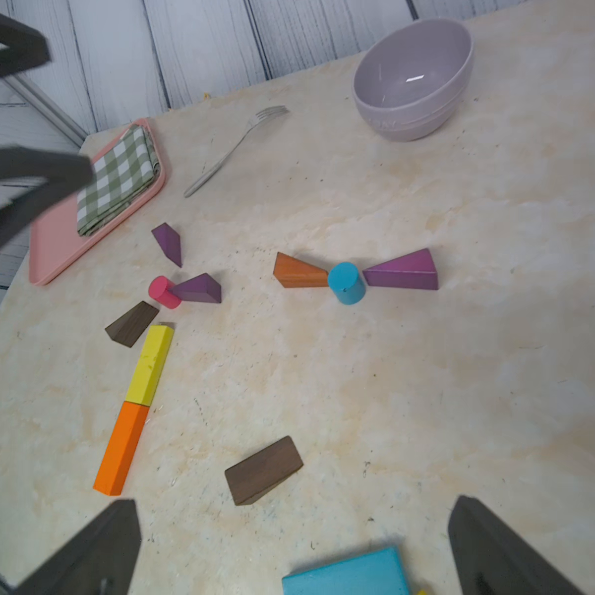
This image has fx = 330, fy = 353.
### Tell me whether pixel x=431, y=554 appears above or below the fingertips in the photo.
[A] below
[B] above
[A] below

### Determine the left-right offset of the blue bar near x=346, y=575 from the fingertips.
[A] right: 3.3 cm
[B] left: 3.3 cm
[A] right: 3.3 cm

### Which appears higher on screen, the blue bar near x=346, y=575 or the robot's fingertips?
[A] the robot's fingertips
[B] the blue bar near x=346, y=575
[A] the robot's fingertips

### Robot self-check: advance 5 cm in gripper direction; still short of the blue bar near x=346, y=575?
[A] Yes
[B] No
[A] Yes

